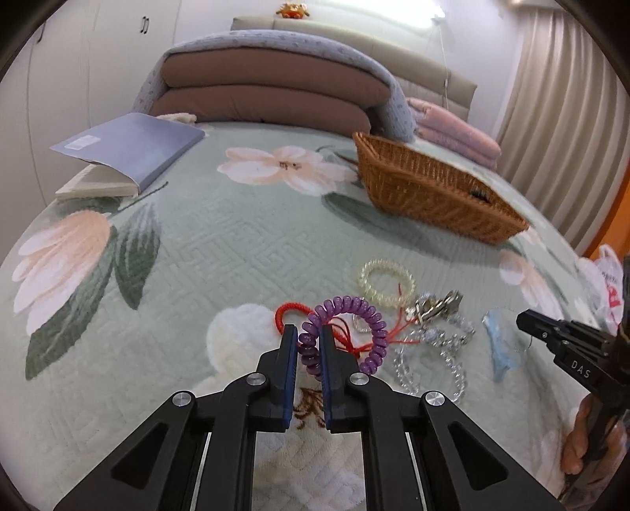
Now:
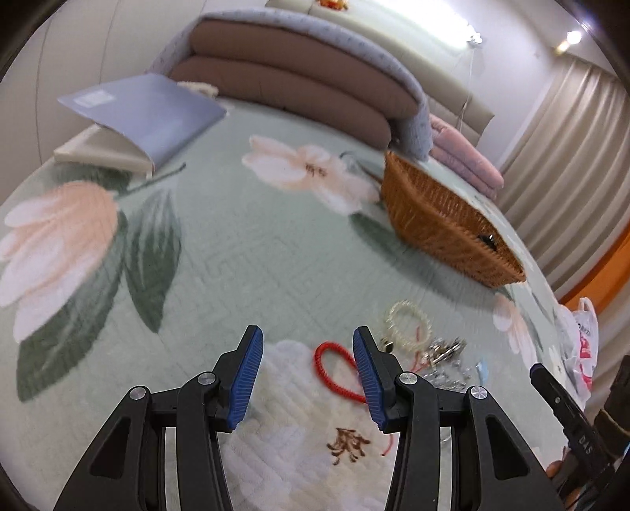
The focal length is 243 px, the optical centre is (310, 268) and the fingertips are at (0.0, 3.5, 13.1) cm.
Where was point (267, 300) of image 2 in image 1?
[232, 274]
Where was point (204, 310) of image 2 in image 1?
[175, 287]
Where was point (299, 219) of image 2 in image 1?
[269, 205]
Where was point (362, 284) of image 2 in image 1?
[332, 250]
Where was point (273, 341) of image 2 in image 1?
[234, 306]
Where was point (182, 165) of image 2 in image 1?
[165, 183]
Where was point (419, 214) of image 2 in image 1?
[387, 177]
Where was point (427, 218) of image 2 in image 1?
[396, 180]
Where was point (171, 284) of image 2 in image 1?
[150, 272]
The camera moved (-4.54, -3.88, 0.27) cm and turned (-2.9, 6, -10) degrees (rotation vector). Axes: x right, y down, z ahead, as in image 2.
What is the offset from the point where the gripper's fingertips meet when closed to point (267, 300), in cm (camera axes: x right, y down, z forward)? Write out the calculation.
In image 1: (232, 274)
Lens distortion: small
With the camera's turn undone = (232, 274) rotated by (2.9, -6, 10) degrees = (204, 245)
Parallax in x = 204 - 267 = -63 px
Pixels from centre = 204 - 310 = -106 px
Depth = (focal length · move right - pixels from centre · move ahead) / parallax = (243 · (-4.54) - (-106) · 0.27) / (-63) = (-1103.22 - (-28.62)) / (-63) = -1074.6 / (-63) = 17.1 cm
Right of the camera = (x - centre x) · depth / focal length = (267 - 310) · 17.1 / 243 = -3.0 cm
Down from the camera = (y - centre y) · depth / focal length = (300 - 268) · 17.1 / 243 = 2.3 cm
From the fingertips = (right, down, depth) - fingertips = (-3.0, 2.3, 17.1) - (0.0, 3.5, 13.1) = (-3.0, -1.2, 4.0) cm
If I closed now, would that point be between the fingertips? no
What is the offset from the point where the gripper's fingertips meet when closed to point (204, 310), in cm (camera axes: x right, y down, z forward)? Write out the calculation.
In image 1: (175, 287)
Lens distortion: too large to triangulate
Depth ≈ 14.2 cm
Right of the camera ≈ -6.7 cm
Down from the camera ≈ 2.6 cm
From the fingertips = (right, down, depth) - fingertips = (-6.7, 2.6, 14.2) - (0.0, 3.5, 13.1) = (-6.7, -0.9, 1.1) cm
If I closed now, would that point be between the fingertips? no
